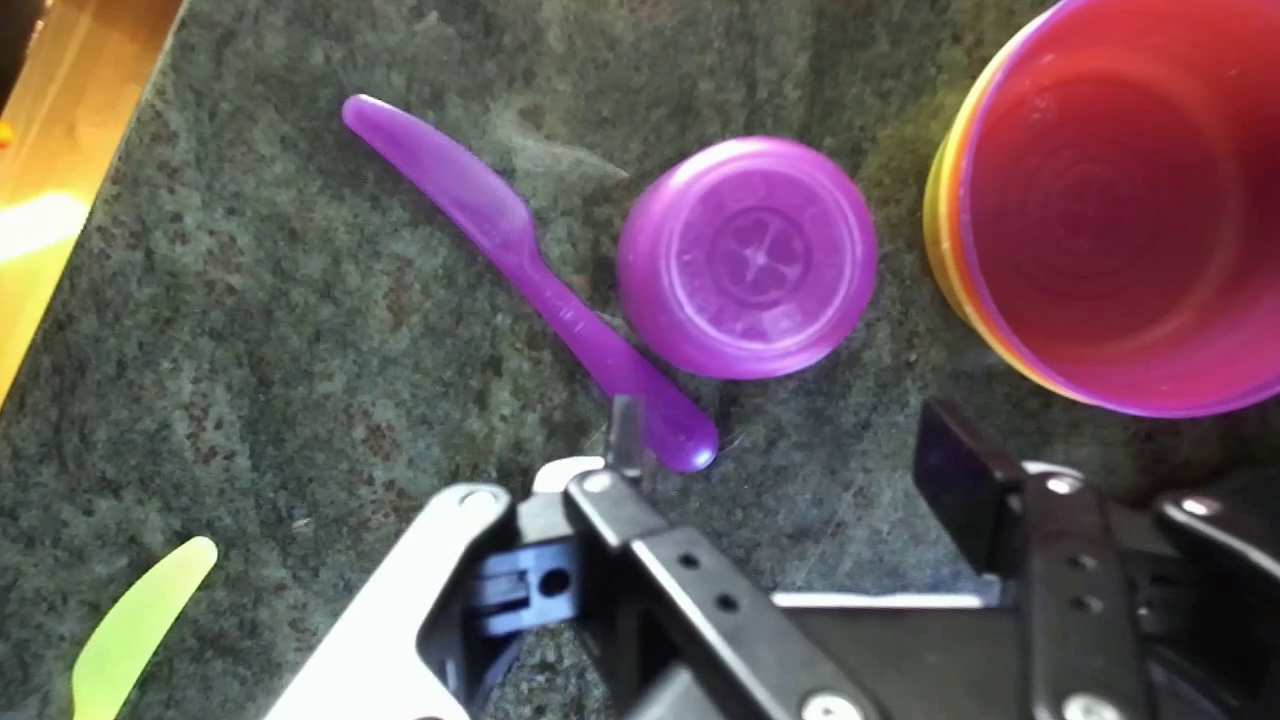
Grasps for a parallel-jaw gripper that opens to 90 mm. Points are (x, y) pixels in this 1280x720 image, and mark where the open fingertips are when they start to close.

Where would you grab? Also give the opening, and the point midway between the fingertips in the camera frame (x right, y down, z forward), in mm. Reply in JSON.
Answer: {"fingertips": [[699, 120], [773, 401]], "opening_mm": 79, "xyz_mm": [25, -27, 201]}

